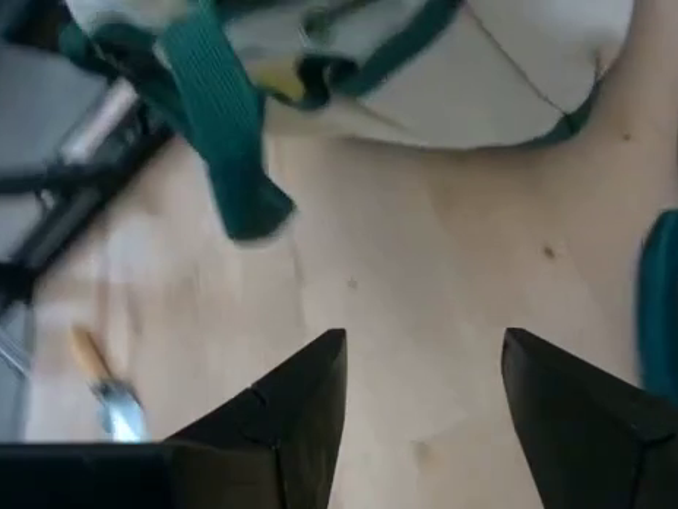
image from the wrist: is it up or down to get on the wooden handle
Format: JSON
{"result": "down"}

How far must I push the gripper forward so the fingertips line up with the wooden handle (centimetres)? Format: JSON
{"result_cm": 26.2}

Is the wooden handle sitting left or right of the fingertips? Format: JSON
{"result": "left"}

